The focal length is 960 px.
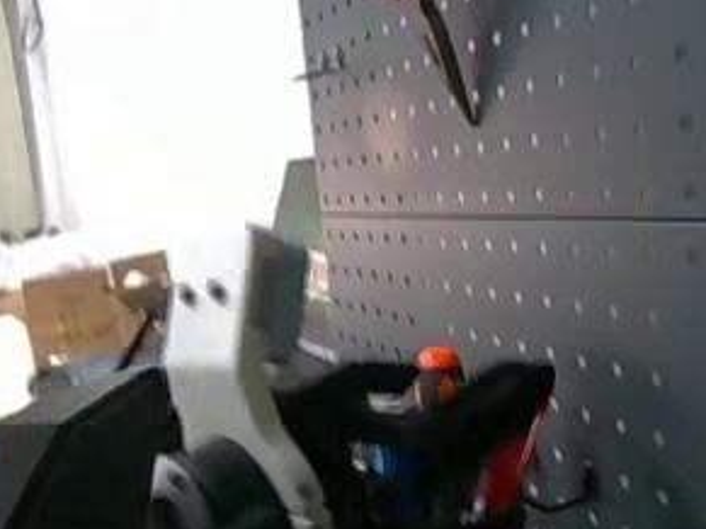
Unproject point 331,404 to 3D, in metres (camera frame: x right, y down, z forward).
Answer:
(-0.007, 0.047, 0.319)

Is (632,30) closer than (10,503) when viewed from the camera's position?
No

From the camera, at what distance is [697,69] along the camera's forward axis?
324 mm

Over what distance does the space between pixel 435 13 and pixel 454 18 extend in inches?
0.75

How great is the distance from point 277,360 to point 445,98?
0.807ft

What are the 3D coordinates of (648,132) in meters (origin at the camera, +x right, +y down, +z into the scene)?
(0.109, -0.049, 0.352)

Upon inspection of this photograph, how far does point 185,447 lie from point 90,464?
22.0 cm

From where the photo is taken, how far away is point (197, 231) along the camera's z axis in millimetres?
299

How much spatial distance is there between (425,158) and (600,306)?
0.169 m

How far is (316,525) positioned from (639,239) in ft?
0.557

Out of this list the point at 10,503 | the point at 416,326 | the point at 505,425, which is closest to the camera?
the point at 10,503

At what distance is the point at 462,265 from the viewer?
508mm

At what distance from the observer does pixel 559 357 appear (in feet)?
1.403

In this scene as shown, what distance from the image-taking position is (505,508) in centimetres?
38.7

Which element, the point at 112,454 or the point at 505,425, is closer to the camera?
the point at 112,454

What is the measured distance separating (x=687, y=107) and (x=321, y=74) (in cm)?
36.8

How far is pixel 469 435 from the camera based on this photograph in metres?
0.342

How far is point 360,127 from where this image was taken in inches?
24.13

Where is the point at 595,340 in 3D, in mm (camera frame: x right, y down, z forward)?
(102, 32, 399)

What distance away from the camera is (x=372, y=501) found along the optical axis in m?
0.346

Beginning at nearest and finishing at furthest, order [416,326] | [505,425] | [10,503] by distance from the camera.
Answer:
[10,503] < [505,425] < [416,326]

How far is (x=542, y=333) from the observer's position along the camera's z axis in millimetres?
440
